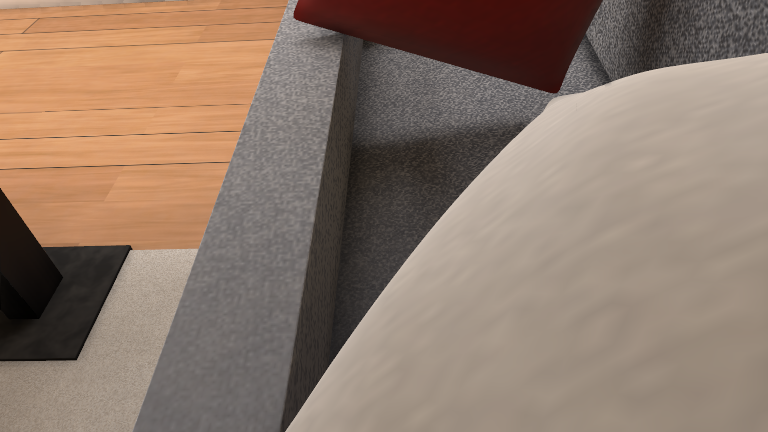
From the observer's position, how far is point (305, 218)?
21.76 inches

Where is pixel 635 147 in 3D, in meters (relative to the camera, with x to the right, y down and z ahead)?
(0.126, -0.034, 0.275)

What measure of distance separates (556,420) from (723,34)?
572mm

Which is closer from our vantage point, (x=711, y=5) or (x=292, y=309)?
(x=292, y=309)

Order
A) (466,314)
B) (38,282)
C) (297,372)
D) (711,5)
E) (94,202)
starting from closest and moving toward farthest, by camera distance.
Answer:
(466,314)
(297,372)
(711,5)
(38,282)
(94,202)

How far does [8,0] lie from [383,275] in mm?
2785

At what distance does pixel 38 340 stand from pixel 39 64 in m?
1.460

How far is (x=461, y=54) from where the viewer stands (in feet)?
2.754

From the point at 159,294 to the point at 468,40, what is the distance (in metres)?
0.884

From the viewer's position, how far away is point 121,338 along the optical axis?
45.75 inches

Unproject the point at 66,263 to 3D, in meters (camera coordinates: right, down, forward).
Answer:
(-0.764, 0.114, 1.320)

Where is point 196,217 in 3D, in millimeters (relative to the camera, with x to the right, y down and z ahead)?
(-498, 4, 1458)

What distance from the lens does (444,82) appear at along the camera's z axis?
1039 millimetres

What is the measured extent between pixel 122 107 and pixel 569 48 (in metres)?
1.588

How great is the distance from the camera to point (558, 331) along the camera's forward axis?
0.218m

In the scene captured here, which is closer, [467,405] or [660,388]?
[660,388]

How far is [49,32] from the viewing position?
237.8cm

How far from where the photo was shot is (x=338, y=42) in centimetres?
83.2

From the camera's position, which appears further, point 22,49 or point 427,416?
point 22,49

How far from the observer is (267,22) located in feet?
7.634

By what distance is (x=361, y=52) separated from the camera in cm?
113.8

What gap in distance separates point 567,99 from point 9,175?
173.7 centimetres

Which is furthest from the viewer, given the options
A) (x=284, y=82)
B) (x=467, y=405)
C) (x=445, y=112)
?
(x=445, y=112)
